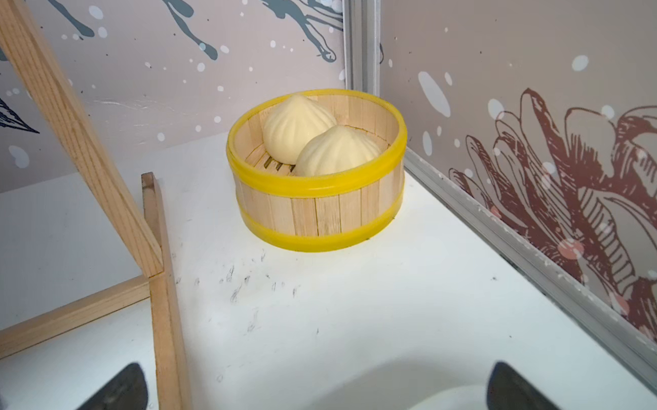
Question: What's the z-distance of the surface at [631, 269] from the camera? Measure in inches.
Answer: 10.3 in

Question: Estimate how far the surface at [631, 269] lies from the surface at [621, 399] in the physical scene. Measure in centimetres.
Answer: 11.0 cm

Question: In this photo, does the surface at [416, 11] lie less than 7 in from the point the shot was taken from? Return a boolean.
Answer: false

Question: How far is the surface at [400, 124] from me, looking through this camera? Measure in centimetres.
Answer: 29.5 cm

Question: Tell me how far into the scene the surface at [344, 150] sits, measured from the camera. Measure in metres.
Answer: 0.271 m

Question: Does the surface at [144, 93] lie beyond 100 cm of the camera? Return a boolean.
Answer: false

